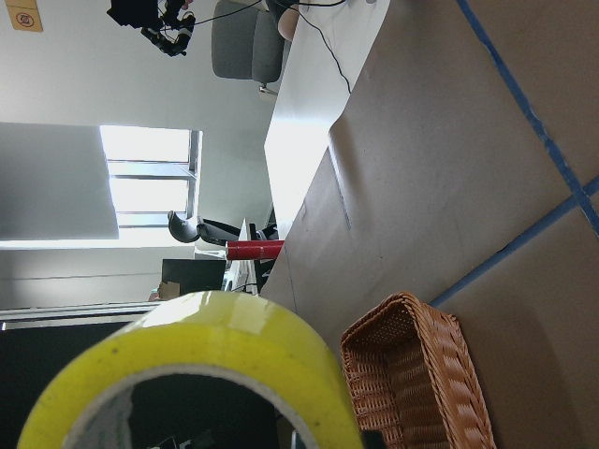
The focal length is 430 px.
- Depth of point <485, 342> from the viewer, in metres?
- 0.45m
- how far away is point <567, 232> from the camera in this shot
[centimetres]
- 35cm
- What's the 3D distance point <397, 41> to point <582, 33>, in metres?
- 0.30m
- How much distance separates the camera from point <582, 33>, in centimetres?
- 34cm
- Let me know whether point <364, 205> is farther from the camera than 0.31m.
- yes
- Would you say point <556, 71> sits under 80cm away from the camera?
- yes
